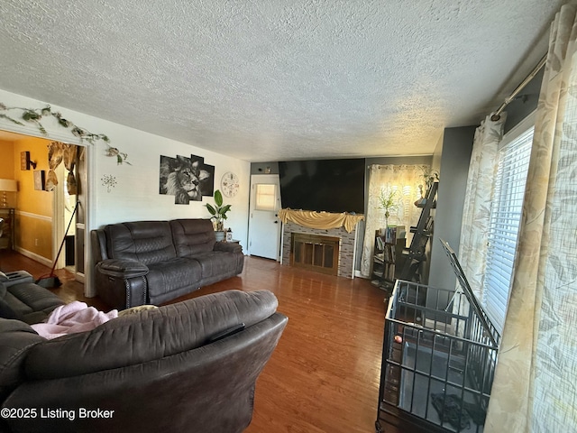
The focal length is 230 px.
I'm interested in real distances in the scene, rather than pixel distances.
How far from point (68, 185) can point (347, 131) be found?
13.6 ft

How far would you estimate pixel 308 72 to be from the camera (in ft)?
5.18

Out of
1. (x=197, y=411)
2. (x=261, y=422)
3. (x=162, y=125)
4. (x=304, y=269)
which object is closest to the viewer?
(x=197, y=411)

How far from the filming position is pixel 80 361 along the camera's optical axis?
73cm

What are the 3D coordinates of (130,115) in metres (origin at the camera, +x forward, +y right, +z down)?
(2.74, -1.91, -1.21)

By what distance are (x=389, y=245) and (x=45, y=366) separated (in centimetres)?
385

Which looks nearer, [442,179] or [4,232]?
[442,179]

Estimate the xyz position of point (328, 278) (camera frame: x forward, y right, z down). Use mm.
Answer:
(4383, 772, 1188)

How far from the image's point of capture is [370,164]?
4348 mm

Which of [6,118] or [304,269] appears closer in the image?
[6,118]

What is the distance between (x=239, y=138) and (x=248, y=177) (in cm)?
229

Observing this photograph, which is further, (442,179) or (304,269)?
(304,269)

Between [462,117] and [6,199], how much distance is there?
817cm

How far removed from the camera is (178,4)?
3.54 feet

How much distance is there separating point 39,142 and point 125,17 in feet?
15.4

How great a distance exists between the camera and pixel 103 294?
2.79 m

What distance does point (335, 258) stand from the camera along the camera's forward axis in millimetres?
4617

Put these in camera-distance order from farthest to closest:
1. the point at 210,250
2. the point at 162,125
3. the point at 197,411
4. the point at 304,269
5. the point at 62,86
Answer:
the point at 304,269, the point at 210,250, the point at 162,125, the point at 62,86, the point at 197,411

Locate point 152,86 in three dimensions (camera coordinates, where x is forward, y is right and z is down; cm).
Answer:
(190, -113, -109)

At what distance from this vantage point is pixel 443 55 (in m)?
1.33

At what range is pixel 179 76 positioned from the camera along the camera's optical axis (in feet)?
5.65

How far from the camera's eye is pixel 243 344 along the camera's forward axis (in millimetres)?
941

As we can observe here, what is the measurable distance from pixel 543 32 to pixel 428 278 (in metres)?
2.27
